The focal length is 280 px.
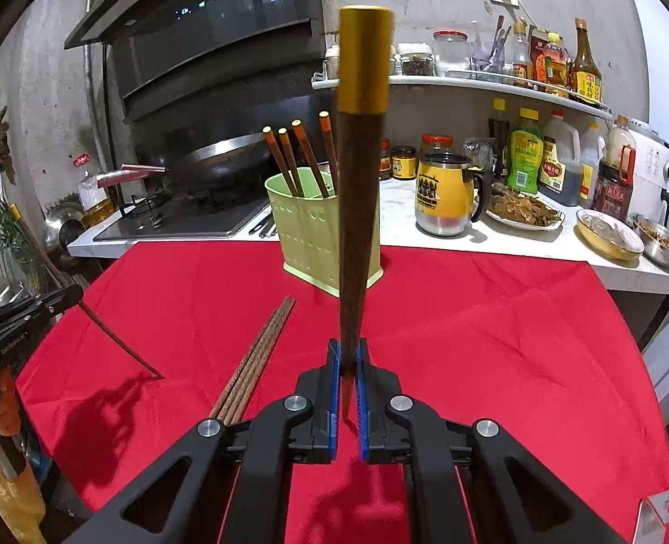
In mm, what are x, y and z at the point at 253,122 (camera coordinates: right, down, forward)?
(-266, -483, 781)

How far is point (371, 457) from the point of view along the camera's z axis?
0.062 meters

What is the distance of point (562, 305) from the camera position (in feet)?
0.905

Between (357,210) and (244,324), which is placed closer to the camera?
(357,210)

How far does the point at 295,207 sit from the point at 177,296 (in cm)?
24.0

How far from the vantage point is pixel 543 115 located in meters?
0.508

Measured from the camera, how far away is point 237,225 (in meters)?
0.564

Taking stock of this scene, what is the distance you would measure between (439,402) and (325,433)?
7.51 inches

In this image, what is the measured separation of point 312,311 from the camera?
335mm

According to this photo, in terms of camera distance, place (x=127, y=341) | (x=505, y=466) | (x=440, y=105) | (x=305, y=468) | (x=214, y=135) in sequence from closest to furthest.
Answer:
(x=505, y=466) → (x=305, y=468) → (x=127, y=341) → (x=440, y=105) → (x=214, y=135)

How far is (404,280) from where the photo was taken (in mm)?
363

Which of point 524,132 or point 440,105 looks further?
point 440,105

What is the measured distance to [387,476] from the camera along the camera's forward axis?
0.169m

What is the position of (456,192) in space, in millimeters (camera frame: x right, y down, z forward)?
(190, -126, 395)

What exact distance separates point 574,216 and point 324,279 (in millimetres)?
640

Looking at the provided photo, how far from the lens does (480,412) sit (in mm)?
198

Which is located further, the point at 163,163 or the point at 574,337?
the point at 163,163

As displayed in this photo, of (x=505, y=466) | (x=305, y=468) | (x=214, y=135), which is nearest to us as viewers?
(x=505, y=466)

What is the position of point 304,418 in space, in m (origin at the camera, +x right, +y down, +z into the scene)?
(-0.009, 0.042, 0.072)

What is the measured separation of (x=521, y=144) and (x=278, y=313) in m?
0.721

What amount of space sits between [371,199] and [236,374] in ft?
0.879

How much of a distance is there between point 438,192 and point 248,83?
70.7 centimetres

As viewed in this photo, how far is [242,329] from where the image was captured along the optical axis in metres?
0.319
